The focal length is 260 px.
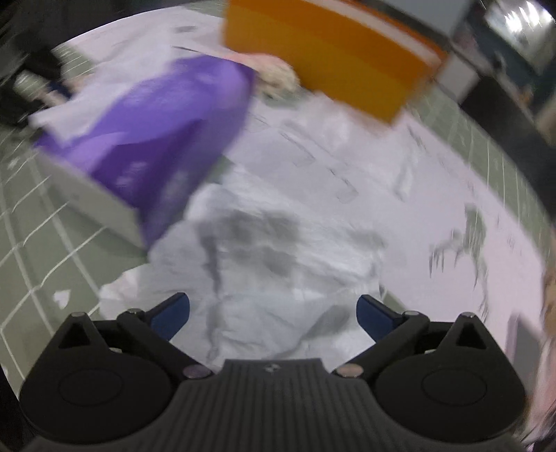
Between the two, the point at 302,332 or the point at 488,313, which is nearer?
the point at 302,332

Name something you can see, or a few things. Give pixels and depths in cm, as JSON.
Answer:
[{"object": "purple tissue box", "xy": [156, 132], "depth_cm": 12.1}, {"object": "crumpled white tissue", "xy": [271, 264], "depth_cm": 16.5}, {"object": "orange box", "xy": [330, 58], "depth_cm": 24.8}]

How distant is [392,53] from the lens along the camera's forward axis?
7.81 inches

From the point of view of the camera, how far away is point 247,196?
19.9 centimetres

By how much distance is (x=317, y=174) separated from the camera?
0.758 ft

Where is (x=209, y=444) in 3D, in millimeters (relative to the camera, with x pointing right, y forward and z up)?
(-11, 33, -37)

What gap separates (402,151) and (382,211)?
0.106 meters

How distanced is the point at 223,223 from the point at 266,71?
0.185 meters

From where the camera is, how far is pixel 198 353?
0.138 metres

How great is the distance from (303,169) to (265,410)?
0.695 feet

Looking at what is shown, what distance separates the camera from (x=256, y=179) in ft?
0.698

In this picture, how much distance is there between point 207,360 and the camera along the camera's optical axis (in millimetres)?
136

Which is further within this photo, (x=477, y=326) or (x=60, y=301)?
(x=60, y=301)

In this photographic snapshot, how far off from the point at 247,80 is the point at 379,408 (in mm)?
216

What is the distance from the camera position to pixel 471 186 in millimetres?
295

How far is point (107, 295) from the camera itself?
5.74 inches

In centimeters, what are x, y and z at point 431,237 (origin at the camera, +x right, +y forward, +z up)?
(15.8, 22.9, -0.3)
